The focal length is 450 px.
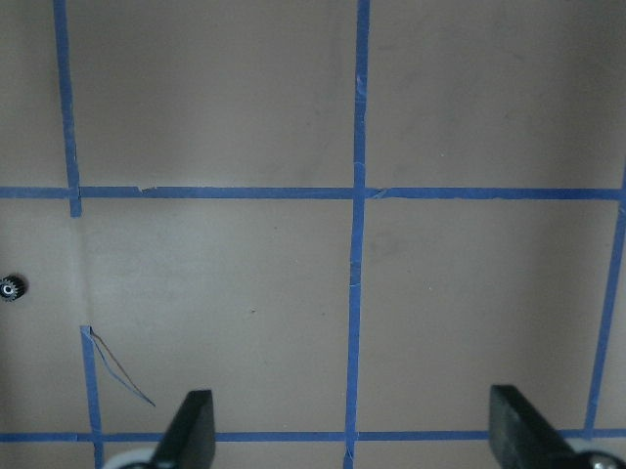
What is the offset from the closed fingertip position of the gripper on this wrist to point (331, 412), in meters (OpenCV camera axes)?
(0.004, 0.116, 0.282)

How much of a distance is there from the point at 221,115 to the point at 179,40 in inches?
2.65

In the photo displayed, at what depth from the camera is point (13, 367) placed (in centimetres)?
42.4

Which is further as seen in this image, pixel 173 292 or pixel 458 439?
pixel 458 439

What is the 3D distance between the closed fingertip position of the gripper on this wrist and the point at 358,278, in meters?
0.257

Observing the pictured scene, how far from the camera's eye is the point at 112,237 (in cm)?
40.1

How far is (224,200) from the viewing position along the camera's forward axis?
397mm

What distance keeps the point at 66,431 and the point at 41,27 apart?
366mm

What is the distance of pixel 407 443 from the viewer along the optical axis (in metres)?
0.451

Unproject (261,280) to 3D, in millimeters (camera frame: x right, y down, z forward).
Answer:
(-48, 42, 413)

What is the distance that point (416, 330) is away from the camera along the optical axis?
0.427 meters

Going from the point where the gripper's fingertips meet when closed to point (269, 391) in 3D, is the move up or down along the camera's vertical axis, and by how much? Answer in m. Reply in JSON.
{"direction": "down", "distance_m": 0.093}

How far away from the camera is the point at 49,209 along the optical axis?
15.53 inches

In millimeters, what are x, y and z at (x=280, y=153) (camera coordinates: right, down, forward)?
(-30, -69, 390)

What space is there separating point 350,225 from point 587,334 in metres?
0.251

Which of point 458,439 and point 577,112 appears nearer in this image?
point 577,112

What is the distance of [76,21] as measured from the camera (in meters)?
0.364

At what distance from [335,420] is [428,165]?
25.9cm

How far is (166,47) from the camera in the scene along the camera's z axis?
1.214 ft

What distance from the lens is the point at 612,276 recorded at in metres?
0.420

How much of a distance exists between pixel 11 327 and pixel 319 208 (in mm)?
303

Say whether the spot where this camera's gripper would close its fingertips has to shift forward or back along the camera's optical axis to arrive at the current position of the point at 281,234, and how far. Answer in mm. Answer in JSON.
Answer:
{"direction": "forward", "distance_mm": 245}

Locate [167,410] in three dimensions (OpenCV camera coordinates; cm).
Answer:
(-14.1, 17.0, 43.7)

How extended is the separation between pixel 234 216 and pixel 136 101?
0.409 feet

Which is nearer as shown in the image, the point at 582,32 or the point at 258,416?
the point at 582,32
